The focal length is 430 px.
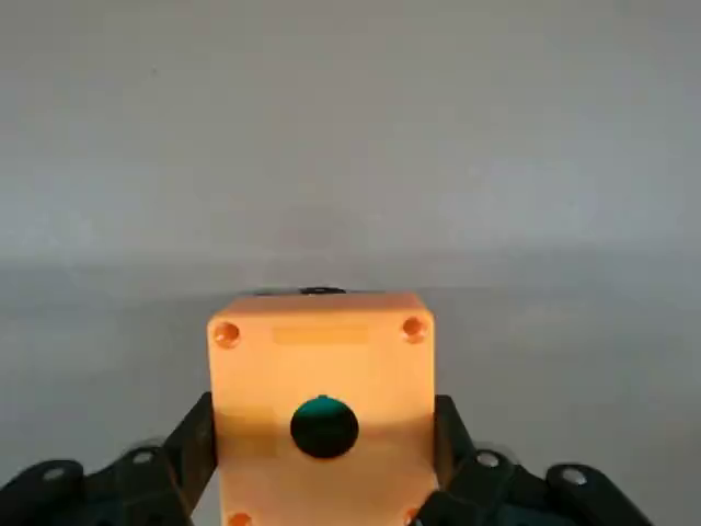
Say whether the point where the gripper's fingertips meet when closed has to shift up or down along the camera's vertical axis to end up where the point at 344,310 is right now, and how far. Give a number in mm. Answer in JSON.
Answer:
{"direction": "up", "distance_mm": 38}

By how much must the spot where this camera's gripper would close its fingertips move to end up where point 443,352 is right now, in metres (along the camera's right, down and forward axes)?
(0.057, -0.006, 0.073)

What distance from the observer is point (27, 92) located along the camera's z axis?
0.206 metres

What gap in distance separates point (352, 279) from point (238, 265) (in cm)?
5.9

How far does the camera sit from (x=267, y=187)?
21.7 centimetres

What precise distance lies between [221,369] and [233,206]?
0.108 m

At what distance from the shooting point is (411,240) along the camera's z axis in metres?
0.225

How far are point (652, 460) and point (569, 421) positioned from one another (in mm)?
56

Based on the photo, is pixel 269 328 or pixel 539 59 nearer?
pixel 269 328

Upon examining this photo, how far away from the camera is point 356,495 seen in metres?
0.135

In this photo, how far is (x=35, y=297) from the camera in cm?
21.0

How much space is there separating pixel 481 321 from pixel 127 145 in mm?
204

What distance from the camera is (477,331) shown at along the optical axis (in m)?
0.230

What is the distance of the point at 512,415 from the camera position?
0.766 feet

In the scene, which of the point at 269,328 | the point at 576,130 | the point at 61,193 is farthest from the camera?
the point at 576,130

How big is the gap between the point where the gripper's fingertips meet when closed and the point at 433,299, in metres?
0.094

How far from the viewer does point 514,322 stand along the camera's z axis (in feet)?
0.759

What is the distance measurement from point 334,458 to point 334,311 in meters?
0.047

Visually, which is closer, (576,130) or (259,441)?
(259,441)

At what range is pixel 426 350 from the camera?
5.17 inches

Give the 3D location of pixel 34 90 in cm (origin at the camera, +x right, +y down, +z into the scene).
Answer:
(-15.5, -8.7, 20.6)

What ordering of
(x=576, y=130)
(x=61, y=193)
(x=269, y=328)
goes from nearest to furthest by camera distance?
1. (x=269, y=328)
2. (x=61, y=193)
3. (x=576, y=130)

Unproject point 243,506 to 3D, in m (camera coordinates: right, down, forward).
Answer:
(-0.035, 0.076, 0.135)

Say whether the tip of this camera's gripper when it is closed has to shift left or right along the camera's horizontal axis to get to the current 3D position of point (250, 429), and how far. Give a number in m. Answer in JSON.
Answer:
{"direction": "left", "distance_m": 0.024}

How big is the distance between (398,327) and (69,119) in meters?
0.195

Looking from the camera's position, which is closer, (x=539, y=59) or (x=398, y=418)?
(x=398, y=418)

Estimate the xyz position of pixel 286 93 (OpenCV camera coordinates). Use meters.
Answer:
(-0.034, -0.090, 0.216)
